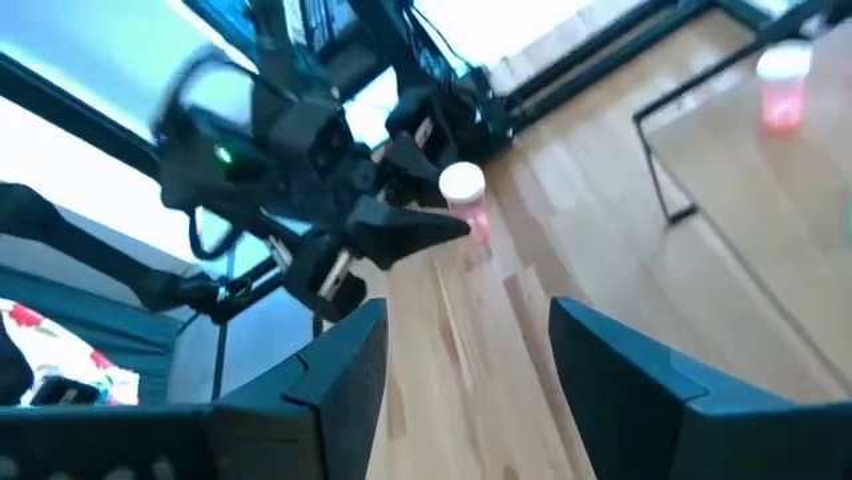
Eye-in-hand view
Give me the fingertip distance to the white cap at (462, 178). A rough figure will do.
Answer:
18 centimetres.
